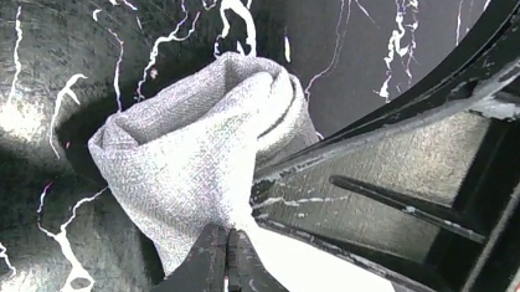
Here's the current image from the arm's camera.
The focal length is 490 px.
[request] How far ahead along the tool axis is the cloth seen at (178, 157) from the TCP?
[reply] 0.016 meters.
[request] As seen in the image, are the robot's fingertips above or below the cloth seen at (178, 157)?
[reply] Below.
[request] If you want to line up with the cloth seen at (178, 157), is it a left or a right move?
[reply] Left.
